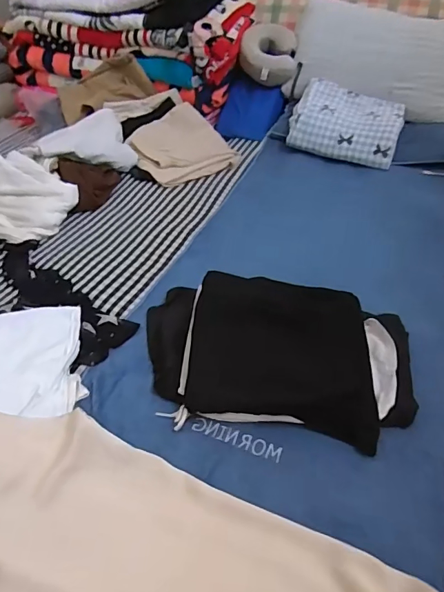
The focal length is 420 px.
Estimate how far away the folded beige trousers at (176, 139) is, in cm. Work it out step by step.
Endpoints: (139, 168), (211, 124)
True size: about 28.4 cm
Size in the image = sqrt((211 - 139)^2 + (168 - 124)^2) = 84 px
Depth = focal length * true size / size in the image = 420 * 28.4 / 84 = 142.0 cm
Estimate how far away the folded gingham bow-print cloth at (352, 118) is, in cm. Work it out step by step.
Endpoints: (292, 110), (397, 143)
True size: about 38.8 cm
Size in the image = sqrt((397 - 292)^2 + (143 - 110)^2) = 110 px
Depth = focal length * true size / size in the image = 420 * 38.8 / 110 = 148.1 cm
